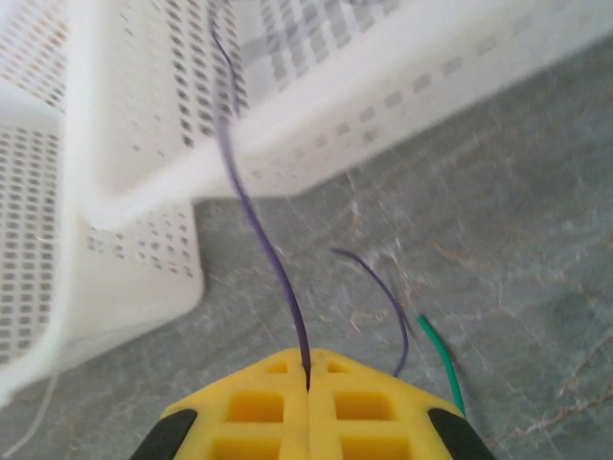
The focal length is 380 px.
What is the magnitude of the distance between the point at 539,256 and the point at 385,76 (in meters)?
0.108

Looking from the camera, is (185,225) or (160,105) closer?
(160,105)

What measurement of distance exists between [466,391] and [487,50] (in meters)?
0.128

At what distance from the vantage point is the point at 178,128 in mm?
193

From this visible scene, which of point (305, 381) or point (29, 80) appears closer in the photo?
point (305, 381)

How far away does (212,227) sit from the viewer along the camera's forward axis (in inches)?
10.37

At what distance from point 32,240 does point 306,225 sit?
0.301 meters

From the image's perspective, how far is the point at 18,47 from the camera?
14.16 inches

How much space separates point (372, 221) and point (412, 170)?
3.3 cm

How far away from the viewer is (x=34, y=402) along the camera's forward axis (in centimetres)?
36.3

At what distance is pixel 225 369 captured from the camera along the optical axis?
230 mm

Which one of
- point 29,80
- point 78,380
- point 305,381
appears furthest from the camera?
point 29,80

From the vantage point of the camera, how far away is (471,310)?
0.518 ft

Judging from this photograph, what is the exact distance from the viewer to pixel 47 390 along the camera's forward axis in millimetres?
352

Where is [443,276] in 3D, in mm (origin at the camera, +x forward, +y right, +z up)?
(167, 60, -22)

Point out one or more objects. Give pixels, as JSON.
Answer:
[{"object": "thin purple cable", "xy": [272, 260]}]

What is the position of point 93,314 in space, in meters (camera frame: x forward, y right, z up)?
(0.167, -0.097, -0.039)

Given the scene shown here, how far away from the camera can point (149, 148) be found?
17.6 cm
